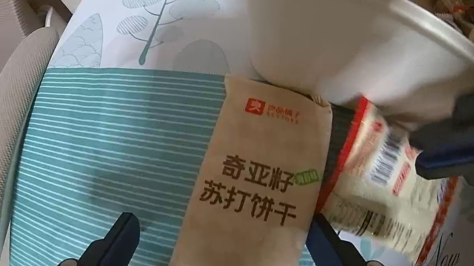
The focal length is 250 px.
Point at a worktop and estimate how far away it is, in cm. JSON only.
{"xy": [94, 137], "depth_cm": 12.3}
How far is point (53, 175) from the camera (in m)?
0.12
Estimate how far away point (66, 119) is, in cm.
12.8
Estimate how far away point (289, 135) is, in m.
0.11
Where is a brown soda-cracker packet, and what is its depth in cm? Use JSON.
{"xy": [253, 200], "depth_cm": 10.8}
